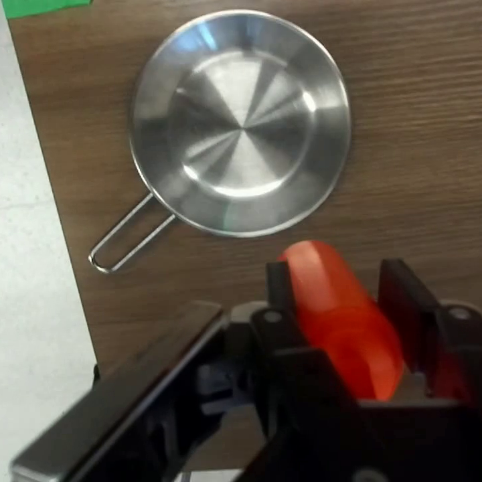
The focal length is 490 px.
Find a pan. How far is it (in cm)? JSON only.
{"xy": [241, 129], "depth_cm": 32.7}
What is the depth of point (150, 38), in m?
0.31
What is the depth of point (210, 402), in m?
0.10
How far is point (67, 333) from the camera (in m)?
1.21
